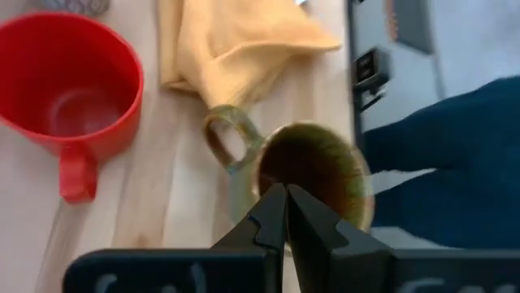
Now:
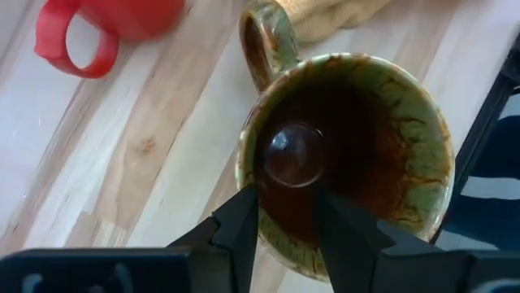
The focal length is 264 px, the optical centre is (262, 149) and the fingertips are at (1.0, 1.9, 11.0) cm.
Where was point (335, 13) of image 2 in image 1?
[250, 97]
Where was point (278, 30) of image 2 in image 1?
[241, 121]
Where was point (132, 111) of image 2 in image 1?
[116, 219]
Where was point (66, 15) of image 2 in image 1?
[82, 158]
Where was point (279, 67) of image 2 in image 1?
[251, 143]
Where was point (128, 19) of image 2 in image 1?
[107, 146]
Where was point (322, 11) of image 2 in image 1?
[244, 100]
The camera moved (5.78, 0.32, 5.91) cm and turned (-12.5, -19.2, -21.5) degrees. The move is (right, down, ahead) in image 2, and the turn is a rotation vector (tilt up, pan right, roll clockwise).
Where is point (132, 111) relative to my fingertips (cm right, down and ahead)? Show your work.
Match in image 1: (116, 219)
Lens distortion: small
With the camera's turn undone = (116, 219) rotated by (12.5, 19.2, 21.5) degrees = (213, 121)
Shift in x = 213 - 132 = 81 px
Pixels from centre = 213 - 262 = -49 px
Depth = (focal length * move right - pixels from centre * move ahead) / shift = (264 * 5.78 - (-49) * 5.91) / 81 = (1525.92 - (-289.59)) / 81 = 1815.51 / 81 = 22.4 cm
Right of the camera = (x - centre x) * depth / focal length = (132 - 262) * 22.4 / 264 = -11.0 cm
Down from the camera = (y - centre y) * depth / focal length = (111 - 149) * 22.4 / 264 = -3.2 cm
Offset = (right, down, depth) - fingertips = (-11.0, -3.2, 22.4) - (1.0, 1.9, 11.0) = (-12.0, -5.1, 11.4) cm
Would closing now pinch that exact spot? no
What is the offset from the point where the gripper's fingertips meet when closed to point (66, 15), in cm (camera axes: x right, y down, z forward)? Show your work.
Match in image 1: (82, 158)
Lens distortion: small
With the camera's turn undone = (82, 158) rotated by (12.5, 19.2, 21.5) degrees = (203, 59)
Shift in x = 203 - 66 = 137 px
Pixels from centre = 203 - 262 = -59 px
Depth = (focal length * move right - pixels from centre * move ahead) / shift = (264 * 5.78 - (-59) * 5.91) / 137 = (1525.92 - (-348.69)) / 137 = 1874.61 / 137 = 13.7 cm
Right of the camera ~ -10.3 cm
Down from the camera ~ -7.1 cm
Offset = (right, down, depth) - fingertips = (-10.3, -7.1, 13.7) - (1.0, 1.9, 11.0) = (-11.3, -9.0, 2.7) cm
Would closing now pinch that exact spot? no
